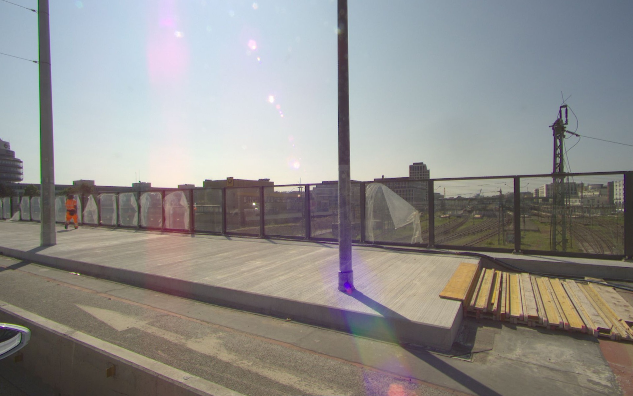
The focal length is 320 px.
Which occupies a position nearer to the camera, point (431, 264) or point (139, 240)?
point (431, 264)

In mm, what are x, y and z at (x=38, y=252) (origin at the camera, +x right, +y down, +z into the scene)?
(-8069, 1358, 9391)

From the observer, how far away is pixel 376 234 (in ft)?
31.5

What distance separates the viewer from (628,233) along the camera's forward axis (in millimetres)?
6757

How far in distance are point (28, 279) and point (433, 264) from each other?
8.53 metres

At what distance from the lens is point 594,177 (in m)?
7.05

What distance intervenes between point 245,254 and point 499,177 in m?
6.62

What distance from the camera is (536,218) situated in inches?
301

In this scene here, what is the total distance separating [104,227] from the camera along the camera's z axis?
1684 cm

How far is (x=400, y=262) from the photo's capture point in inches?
279

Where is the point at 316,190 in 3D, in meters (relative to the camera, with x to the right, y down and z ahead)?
(-0.01, -0.44, 10.72)

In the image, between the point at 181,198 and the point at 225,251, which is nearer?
the point at 225,251

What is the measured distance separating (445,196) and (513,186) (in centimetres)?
157

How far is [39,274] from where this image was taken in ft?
25.0

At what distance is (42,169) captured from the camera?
10674 mm

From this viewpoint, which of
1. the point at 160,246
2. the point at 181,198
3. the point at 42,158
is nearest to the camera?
the point at 160,246

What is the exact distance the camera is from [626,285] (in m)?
6.01

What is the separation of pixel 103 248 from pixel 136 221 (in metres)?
7.03

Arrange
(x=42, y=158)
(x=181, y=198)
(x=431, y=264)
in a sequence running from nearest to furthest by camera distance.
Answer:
1. (x=431, y=264)
2. (x=42, y=158)
3. (x=181, y=198)

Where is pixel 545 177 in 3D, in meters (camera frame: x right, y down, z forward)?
(5.30, -0.58, 7.51)

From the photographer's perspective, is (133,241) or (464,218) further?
(133,241)

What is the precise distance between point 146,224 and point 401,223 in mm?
12701

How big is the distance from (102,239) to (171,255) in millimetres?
5359
